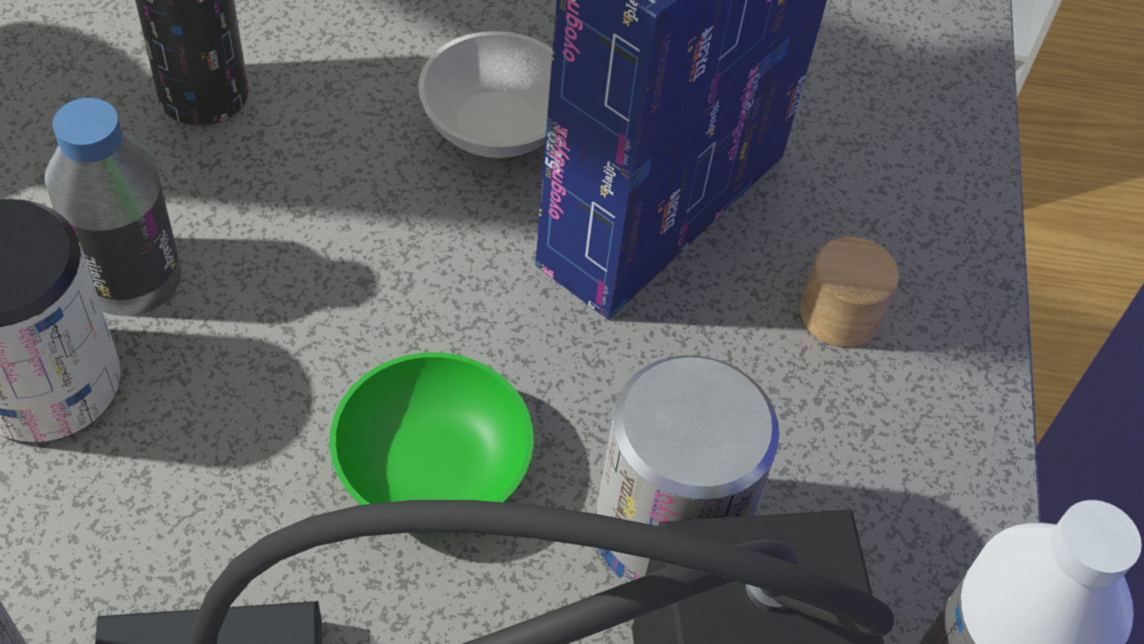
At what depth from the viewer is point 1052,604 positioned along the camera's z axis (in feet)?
1.856

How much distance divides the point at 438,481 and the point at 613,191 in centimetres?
17.0

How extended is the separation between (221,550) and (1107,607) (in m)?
0.405

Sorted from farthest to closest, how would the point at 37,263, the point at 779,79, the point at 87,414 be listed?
the point at 779,79 → the point at 87,414 → the point at 37,263

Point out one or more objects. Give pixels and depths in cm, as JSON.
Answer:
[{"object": "bottle", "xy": [113, 207], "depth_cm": 71.7}, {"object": "cylinder", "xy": [849, 291], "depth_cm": 77.6}]

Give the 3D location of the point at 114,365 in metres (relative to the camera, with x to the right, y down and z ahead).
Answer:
(-0.233, 0.022, 0.746)

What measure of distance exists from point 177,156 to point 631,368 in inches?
11.61

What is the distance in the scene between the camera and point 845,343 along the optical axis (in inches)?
31.64

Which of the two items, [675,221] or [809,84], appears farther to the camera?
[809,84]

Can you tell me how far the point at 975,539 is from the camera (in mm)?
745

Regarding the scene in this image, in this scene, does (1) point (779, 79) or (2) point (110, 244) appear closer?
(2) point (110, 244)

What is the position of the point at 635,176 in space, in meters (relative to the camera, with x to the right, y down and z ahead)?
(0.031, -0.070, 0.711)

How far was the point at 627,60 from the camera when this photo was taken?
0.653 m

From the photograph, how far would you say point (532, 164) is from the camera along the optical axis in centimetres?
86.7

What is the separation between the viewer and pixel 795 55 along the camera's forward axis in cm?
79.3

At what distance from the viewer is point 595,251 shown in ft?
2.529

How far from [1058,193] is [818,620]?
1572mm

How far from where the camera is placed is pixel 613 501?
2.206ft
